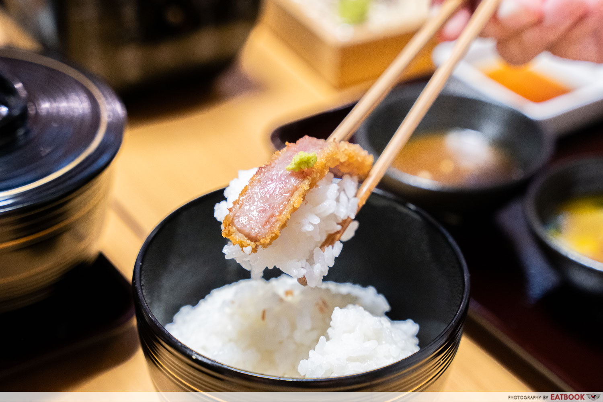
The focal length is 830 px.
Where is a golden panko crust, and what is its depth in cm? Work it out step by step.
Position in the image: (308, 178)
Edges: (224, 236), (359, 146)
Size in pixels = sqrt((359 - 224)^2 + (236 - 146)^2) = 162 px
Actual size ≈ 5.8 cm
Distance from the camera = focal length * actual size / size in pixels = 830 * 5.8 / 162 = 29.7 cm
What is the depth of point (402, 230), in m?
0.335
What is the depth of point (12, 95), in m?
0.342
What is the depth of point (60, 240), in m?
0.331
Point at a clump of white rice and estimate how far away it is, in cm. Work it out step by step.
Position in the image: (294, 328)
Edges: (167, 324), (415, 335)
Size in pixels = sqrt((415 - 167)^2 + (335 - 324)^2) = 248 px
Actual size ≈ 9.6 cm
Distance from the camera = focal length * actual size / size in pixels = 830 * 9.6 / 248 = 32.1 cm
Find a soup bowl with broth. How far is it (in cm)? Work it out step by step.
Position in the image: (458, 150)
Edges: (357, 138), (545, 161)
Size in pixels = sqrt((545 - 357)^2 + (161 - 138)^2) = 189 px
Actual size ≈ 10.8 cm
Distance from the camera = focal length * actual size / size in pixels = 830 * 10.8 / 189 = 47.4 cm
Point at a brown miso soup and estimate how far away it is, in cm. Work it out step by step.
Position in the image: (457, 158)
Edges: (399, 154), (519, 167)
Size in pixels = sqrt((519 - 399)^2 + (167 - 154)^2) = 121 px
Actual size ≈ 7.0 cm
Distance from the camera = focal length * actual size / size in pixels = 830 * 7.0 / 121 = 48.0 cm
